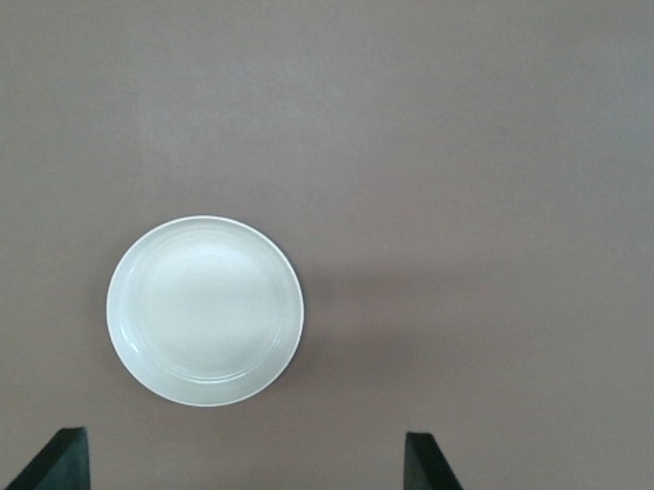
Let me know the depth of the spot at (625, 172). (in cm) 58.0
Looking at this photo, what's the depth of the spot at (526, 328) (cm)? 59.2
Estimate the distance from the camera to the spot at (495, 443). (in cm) 60.4
